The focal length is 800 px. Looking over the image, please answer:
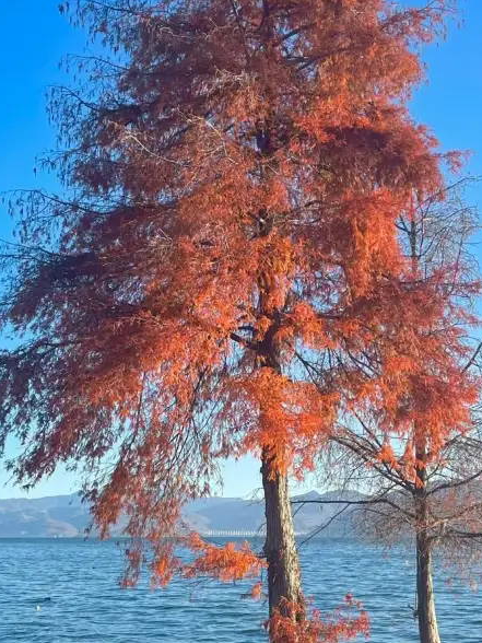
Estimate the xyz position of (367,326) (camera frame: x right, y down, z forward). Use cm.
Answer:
(222, 9, 1423)

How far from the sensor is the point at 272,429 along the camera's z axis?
1250cm

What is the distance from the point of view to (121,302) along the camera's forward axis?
14.0 m

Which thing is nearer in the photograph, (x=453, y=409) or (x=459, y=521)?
(x=453, y=409)

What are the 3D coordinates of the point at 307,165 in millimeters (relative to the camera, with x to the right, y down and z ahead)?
(1215, -2851, 14846)

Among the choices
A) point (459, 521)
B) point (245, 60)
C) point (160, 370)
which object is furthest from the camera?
point (459, 521)

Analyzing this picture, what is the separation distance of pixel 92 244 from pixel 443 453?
974 cm

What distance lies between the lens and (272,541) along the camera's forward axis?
1494 cm

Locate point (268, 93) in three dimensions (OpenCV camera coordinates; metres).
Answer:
(0.50, -4.19, 14.90)

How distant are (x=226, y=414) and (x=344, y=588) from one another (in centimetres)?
5451

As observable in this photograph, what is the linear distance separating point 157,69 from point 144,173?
2.68m

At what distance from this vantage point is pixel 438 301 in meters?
14.2

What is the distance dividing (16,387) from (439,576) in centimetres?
4671

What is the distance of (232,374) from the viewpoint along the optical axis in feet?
47.5

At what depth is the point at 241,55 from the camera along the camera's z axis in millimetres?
15111

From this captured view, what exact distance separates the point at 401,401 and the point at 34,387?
6.73 meters

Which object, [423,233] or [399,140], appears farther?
[423,233]

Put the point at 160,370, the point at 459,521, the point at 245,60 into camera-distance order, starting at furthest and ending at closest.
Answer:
the point at 459,521 → the point at 245,60 → the point at 160,370

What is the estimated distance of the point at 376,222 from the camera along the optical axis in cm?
1332

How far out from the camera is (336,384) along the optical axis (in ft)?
46.8

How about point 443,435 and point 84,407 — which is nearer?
point 84,407

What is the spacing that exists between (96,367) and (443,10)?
921 cm

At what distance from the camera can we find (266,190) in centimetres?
1375
